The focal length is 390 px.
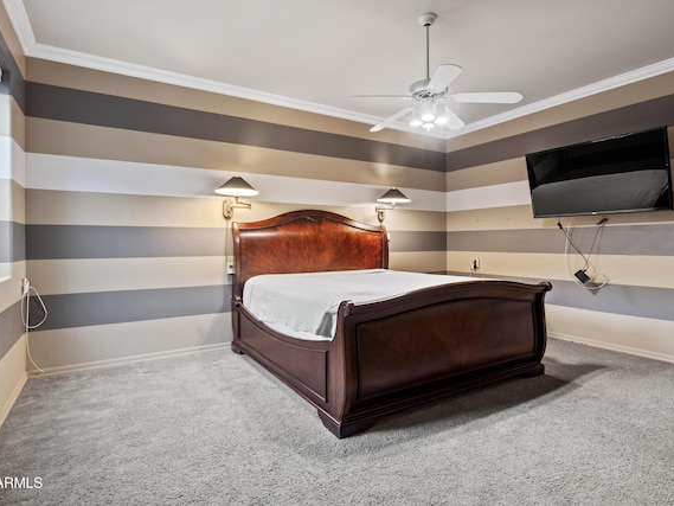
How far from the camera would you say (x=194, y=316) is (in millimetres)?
3660

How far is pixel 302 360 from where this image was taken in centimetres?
246

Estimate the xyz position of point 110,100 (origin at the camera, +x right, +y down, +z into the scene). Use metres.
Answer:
(-1.91, -1.29, 3.27)

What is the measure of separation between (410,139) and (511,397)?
3461 millimetres

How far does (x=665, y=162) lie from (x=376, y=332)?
289 centimetres

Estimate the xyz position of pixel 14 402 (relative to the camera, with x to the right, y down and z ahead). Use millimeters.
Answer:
(-2082, 965, 2508)

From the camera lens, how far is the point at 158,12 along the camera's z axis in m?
2.60

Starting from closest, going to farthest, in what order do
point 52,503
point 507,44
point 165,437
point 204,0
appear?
point 52,503 < point 165,437 < point 204,0 < point 507,44

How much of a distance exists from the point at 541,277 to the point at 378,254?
1.83 meters

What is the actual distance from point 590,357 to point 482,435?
202cm

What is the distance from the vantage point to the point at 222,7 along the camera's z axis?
100 inches

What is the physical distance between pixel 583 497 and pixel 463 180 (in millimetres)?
4115

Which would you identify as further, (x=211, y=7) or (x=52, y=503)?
(x=211, y=7)

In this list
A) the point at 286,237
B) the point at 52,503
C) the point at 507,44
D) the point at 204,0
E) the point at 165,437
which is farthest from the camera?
the point at 286,237

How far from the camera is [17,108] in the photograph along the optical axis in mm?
2713

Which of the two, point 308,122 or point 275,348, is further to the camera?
point 308,122

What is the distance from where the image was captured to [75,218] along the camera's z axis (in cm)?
314

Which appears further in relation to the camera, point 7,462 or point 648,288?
point 648,288

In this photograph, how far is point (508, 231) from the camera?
15.1ft

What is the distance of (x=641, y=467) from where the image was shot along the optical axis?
1812mm

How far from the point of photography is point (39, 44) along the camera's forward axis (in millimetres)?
2957

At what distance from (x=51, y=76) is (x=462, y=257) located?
15.4ft

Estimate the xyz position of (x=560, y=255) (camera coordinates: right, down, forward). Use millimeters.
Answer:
(2364, 26, 4109)
